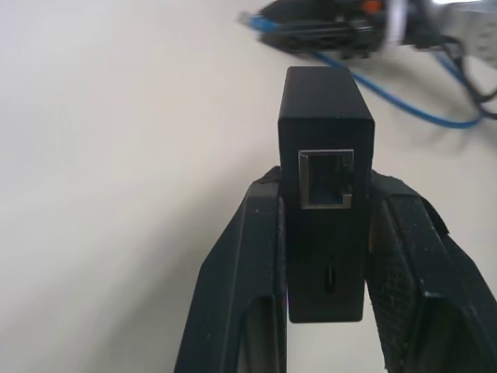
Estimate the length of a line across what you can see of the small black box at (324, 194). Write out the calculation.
Real size ≈ 1.8 cm
Edges: (281, 194), (368, 194)
Size in pixels = 368 - 281 = 87 px
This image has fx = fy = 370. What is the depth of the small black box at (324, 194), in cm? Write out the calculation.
Distance = focal length * real size / size in pixels = 370 * 1.8 / 87 = 7.7 cm
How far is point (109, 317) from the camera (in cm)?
12.0
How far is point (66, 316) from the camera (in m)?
0.115
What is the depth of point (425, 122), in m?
0.319
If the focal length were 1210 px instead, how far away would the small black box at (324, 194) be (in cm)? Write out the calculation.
Distance = focal length * real size / size in pixels = 1210 * 1.8 / 87 = 25.0 cm
